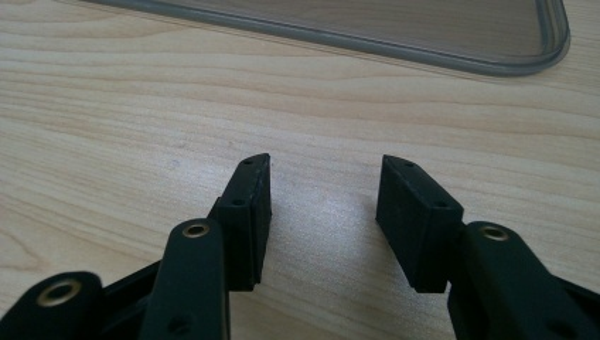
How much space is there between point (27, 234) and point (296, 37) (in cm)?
14.3

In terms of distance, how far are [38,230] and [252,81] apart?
0.102 metres

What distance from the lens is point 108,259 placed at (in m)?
0.105

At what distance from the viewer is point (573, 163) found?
0.126m

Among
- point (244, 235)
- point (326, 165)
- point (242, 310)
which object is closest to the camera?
point (244, 235)

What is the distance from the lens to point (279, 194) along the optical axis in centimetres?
11.8

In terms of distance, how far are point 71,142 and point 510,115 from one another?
0.628 feet

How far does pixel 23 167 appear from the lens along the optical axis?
0.401ft

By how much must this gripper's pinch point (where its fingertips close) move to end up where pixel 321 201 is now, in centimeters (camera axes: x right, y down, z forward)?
(0.0, 0.6, 0.4)

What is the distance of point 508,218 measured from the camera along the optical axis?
114 millimetres

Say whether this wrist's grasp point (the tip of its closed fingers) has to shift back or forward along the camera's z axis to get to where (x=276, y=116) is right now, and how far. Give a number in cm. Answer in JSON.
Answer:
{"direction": "forward", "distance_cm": 2.3}

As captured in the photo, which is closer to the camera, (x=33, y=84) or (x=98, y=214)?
(x=98, y=214)

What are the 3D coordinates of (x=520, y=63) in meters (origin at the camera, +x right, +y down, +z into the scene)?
(0.111, -0.053, 0.153)

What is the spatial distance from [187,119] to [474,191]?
0.401ft

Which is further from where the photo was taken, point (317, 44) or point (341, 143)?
point (317, 44)

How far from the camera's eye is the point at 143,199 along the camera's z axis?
116 mm

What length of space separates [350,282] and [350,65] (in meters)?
0.102

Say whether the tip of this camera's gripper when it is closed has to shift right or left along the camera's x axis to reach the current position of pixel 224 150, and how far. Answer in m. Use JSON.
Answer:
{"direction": "left", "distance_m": 0.040}

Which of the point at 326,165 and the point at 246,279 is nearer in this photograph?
the point at 246,279

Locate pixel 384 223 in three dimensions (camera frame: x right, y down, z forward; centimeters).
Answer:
(2.8, 1.8, 10.3)

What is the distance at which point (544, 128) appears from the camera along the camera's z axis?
0.134 metres

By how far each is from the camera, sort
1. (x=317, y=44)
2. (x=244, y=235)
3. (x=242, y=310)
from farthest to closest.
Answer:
1. (x=317, y=44)
2. (x=242, y=310)
3. (x=244, y=235)

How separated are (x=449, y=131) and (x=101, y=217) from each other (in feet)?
0.472

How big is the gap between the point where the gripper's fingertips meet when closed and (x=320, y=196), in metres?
0.006

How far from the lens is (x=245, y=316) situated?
9.7 centimetres

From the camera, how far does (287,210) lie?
0.115 metres

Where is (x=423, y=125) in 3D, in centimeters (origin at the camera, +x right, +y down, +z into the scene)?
(5.4, -1.9, 13.4)
